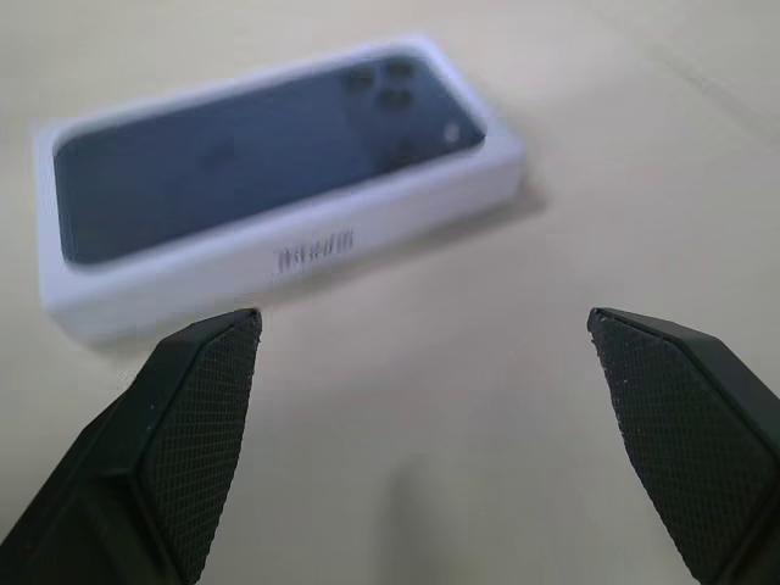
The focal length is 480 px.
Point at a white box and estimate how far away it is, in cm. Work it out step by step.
Pixel: (269, 244)
Edges: (39, 244), (502, 123)
Size in pixels = √((502 - 39)² + (244 - 123)²) = 479 px
Real size ≈ 17.5 cm
Distance from the camera = focal length × real size / size in pixels = 480 × 17.5 / 479 = 17.5 cm
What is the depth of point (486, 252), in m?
0.184
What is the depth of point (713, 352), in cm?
7.2
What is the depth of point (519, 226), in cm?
19.0
